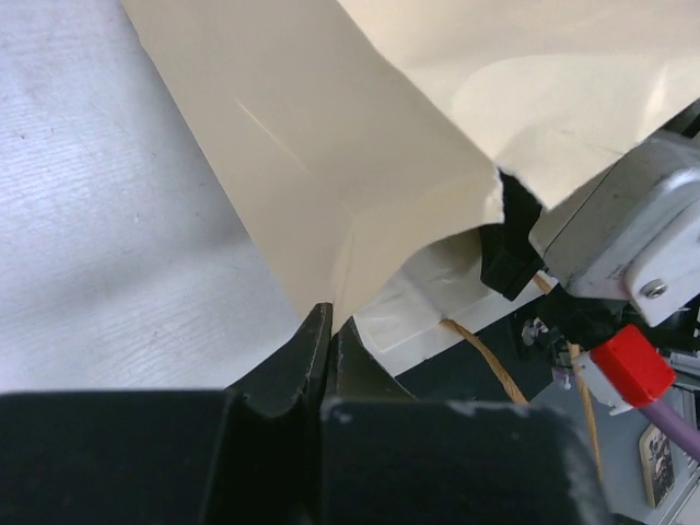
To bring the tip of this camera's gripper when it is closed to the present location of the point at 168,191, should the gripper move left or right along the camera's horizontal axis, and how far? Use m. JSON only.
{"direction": "left", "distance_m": 0.111}

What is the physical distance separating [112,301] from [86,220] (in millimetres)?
51

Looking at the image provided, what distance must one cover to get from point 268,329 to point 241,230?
0.077 m

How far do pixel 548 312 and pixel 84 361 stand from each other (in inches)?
10.27

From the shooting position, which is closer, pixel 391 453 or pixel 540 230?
pixel 391 453

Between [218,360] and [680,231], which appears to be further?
[218,360]

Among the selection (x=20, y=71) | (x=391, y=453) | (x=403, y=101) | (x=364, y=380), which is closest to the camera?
(x=391, y=453)

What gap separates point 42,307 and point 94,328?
1.18 inches

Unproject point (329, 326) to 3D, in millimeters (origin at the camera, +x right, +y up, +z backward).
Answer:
(-5, -17, -122)

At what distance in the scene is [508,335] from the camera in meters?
0.474

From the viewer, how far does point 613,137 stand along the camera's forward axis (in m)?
0.094

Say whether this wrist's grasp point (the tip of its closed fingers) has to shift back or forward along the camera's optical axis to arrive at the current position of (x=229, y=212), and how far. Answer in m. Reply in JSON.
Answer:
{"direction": "forward", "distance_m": 0.151}

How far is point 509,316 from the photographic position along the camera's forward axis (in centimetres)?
47.0

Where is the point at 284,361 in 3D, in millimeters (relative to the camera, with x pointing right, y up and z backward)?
(-14, -21, -95)

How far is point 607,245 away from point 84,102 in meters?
0.278

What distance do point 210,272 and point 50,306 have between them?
0.310 feet

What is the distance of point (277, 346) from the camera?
328 millimetres

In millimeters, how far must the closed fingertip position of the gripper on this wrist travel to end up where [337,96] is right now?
71

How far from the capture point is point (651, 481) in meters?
0.688

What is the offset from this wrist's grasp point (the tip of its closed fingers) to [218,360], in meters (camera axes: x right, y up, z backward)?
(-0.087, -0.049, -0.155)

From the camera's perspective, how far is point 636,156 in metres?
0.102

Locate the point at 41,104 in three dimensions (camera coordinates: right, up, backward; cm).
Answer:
(-17.2, 9.2, -23.9)

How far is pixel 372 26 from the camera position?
0.359 ft

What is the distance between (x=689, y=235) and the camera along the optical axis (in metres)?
0.098

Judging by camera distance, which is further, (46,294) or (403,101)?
(46,294)

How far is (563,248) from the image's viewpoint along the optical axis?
0.382 feet

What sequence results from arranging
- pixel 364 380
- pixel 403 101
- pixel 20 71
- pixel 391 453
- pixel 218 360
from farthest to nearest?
pixel 218 360 → pixel 20 71 → pixel 403 101 → pixel 364 380 → pixel 391 453
